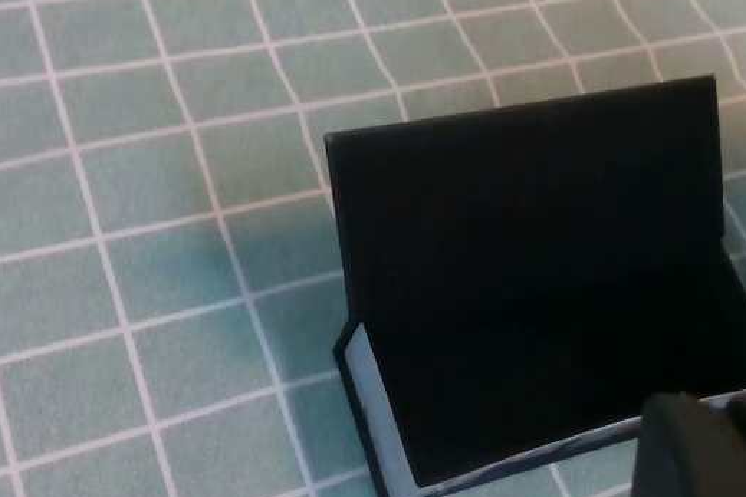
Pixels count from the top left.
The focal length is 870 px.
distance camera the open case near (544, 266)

Looks like 328 millimeters.

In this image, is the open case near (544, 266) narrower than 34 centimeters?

Yep

